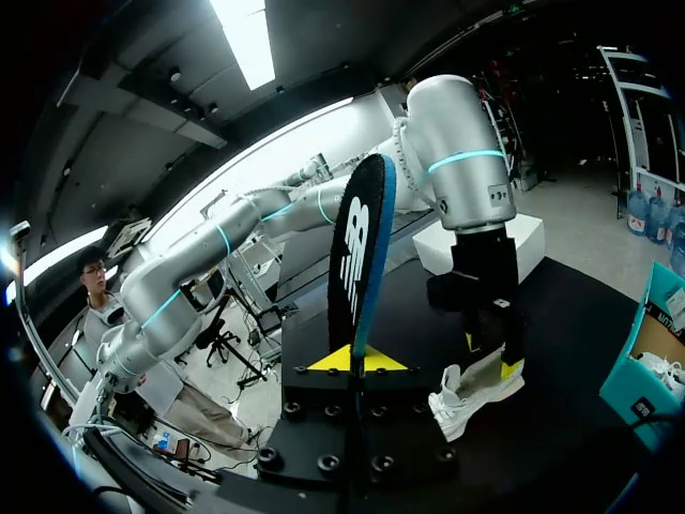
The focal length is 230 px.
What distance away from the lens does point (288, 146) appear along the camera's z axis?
4.044 m

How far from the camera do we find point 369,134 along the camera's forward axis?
14.248ft

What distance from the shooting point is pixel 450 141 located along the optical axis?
0.198m

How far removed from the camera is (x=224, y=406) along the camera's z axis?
166.0 cm

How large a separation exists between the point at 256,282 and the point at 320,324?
1.439 meters

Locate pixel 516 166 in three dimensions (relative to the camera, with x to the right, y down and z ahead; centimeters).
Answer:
(230.0, -141.6, 246.4)

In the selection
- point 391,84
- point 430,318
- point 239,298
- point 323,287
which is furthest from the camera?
point 391,84

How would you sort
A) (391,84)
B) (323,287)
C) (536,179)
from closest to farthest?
1. (323,287)
2. (536,179)
3. (391,84)

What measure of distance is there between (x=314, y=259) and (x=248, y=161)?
371.8cm

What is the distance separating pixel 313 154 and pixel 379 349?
176.87 inches

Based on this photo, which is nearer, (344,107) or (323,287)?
(323,287)

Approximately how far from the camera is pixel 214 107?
95.77 inches

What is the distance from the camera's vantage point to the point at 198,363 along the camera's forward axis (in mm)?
2652

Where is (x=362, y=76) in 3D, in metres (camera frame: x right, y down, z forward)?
(0.081, -4.185, 3.752)

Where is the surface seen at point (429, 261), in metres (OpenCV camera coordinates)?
(0.254, -0.006, 0.779)

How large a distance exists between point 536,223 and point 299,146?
15.170 feet

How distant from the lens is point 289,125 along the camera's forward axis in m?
3.773

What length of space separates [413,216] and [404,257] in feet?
1.580

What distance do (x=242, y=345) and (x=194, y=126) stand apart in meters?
3.171

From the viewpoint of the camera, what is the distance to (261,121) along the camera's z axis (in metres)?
3.685

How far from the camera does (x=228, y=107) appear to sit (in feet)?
9.389

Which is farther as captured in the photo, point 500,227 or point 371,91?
point 371,91
